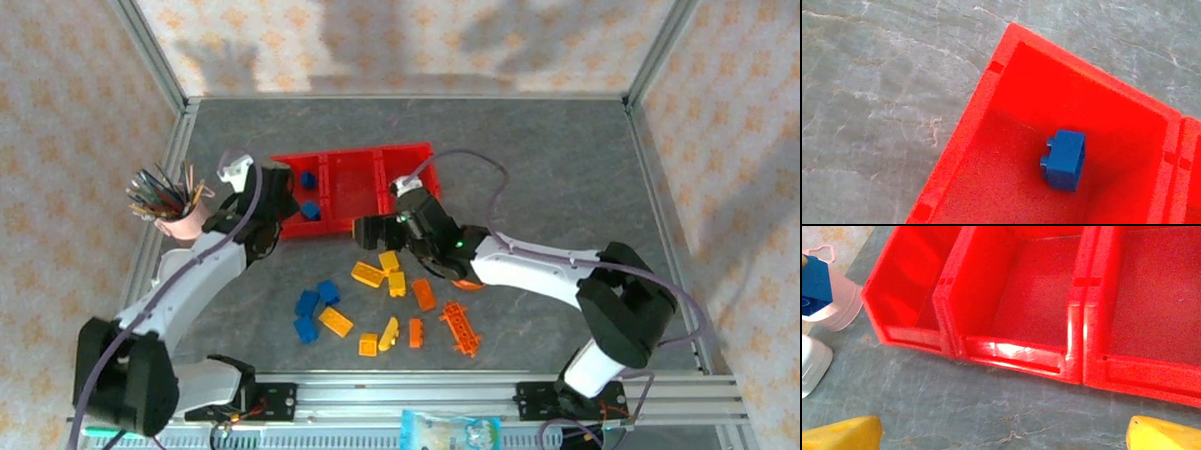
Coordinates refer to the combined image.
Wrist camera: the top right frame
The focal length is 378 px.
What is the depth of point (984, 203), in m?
0.257
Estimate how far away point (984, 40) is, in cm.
30.8
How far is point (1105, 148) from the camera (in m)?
0.270
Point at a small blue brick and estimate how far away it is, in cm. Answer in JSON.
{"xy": [1064, 160], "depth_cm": 25.2}
